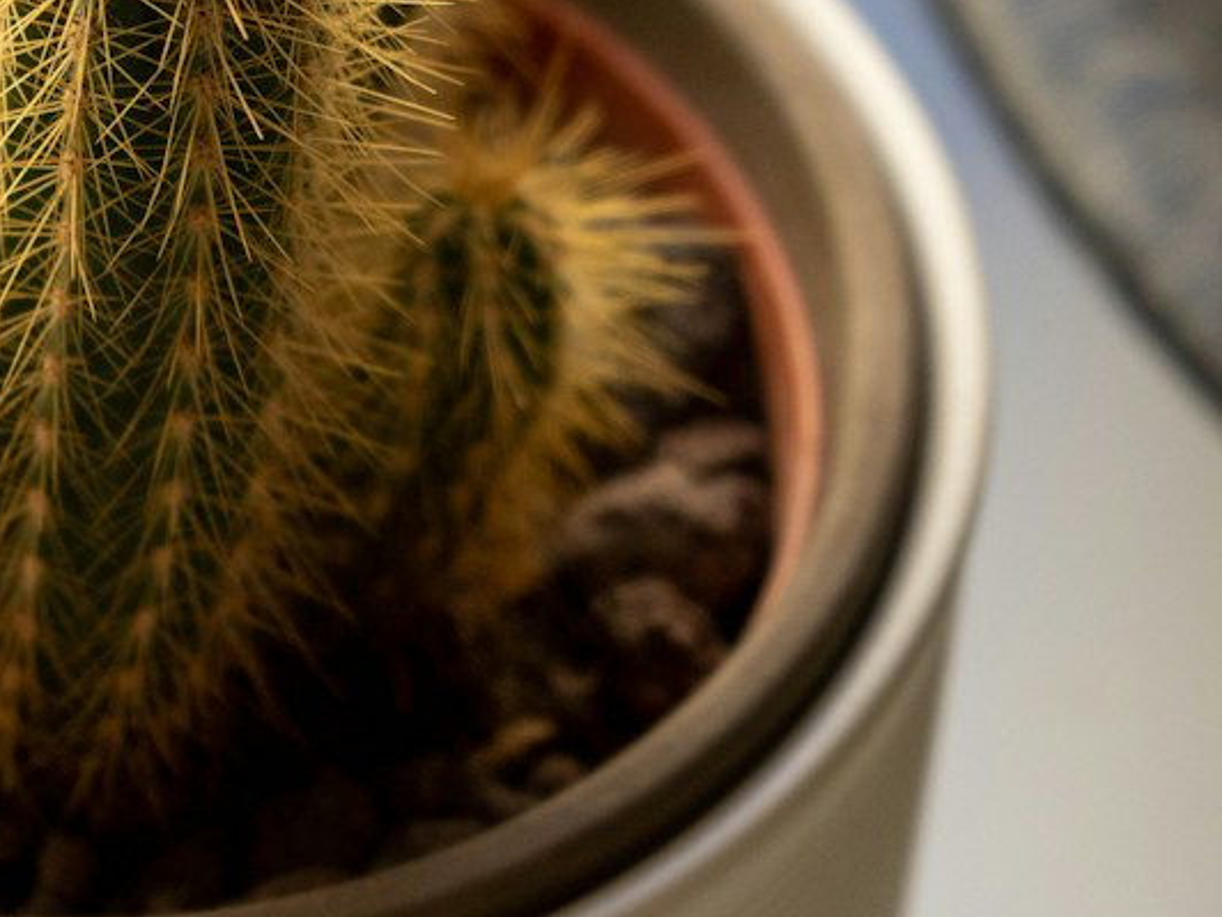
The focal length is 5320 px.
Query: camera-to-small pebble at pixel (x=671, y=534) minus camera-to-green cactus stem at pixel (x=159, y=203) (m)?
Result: 0.060 m
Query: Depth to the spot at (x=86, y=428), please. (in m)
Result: 0.301 m
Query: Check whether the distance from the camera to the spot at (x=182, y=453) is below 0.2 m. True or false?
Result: false
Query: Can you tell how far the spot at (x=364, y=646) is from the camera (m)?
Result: 0.343 m
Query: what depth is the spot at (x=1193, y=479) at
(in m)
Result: 0.452 m
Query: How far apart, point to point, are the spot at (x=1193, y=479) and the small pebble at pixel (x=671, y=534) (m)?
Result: 0.119 m
